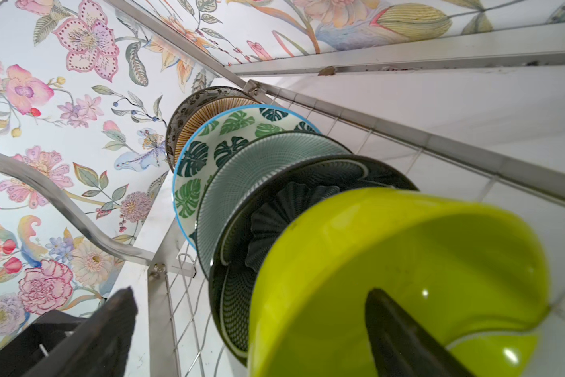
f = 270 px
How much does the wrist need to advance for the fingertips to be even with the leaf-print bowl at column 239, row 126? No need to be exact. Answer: Around 5 inches forward.
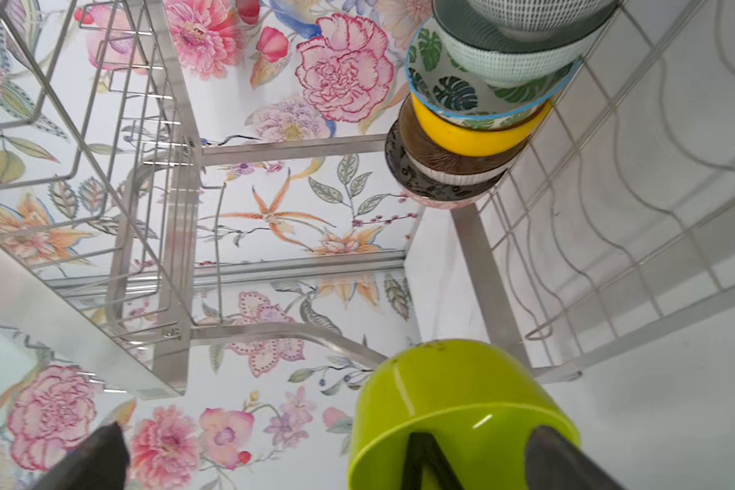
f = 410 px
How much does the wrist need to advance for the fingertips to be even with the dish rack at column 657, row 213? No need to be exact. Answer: Around 7 inches forward.
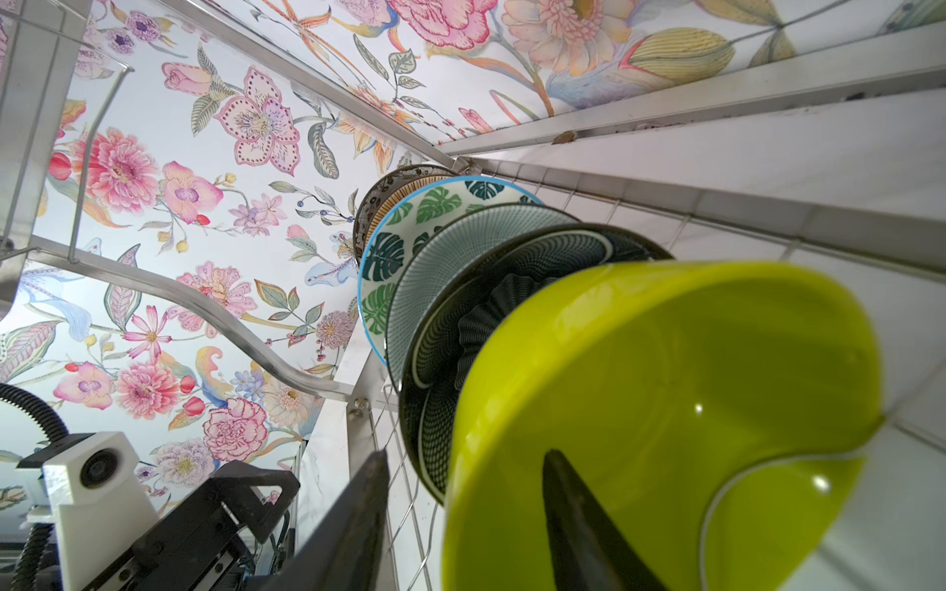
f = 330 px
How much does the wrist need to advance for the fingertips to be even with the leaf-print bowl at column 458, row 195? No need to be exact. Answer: Around 4 inches forward.
